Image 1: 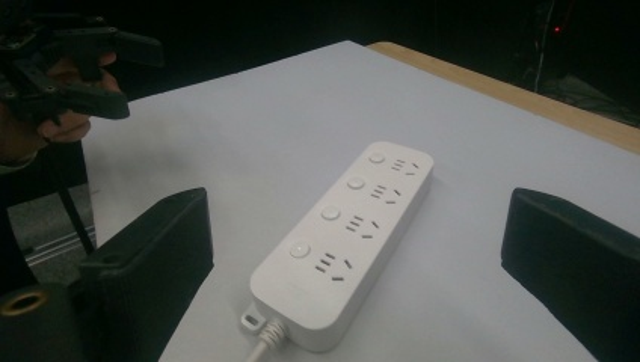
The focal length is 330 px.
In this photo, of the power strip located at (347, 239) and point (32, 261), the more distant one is point (32, 261).
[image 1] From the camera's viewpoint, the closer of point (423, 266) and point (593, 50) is point (423, 266).
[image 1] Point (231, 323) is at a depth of 233 mm.
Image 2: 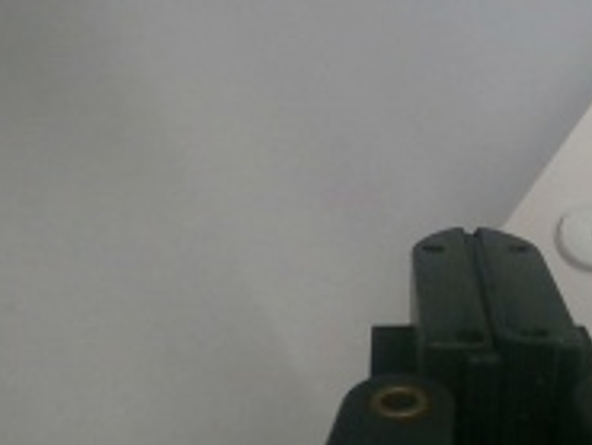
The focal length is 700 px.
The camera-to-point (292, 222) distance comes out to 184 mm.
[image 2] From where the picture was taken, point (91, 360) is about 173 mm away.
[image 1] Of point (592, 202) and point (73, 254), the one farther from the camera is point (73, 254).
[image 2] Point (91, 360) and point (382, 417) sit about 122 mm from each other.
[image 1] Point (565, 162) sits 358 mm from the camera.
